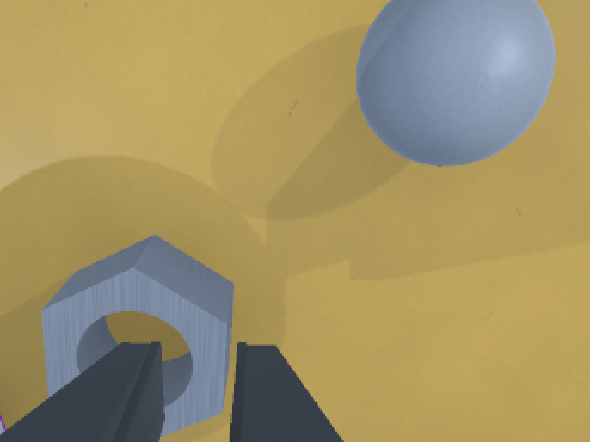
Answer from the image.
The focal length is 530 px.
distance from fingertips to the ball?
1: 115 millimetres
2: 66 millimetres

2: 66 millimetres

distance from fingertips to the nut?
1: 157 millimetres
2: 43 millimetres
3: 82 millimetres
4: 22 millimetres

4: 22 millimetres

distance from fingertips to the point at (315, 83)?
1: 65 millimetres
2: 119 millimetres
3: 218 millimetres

1: 65 millimetres

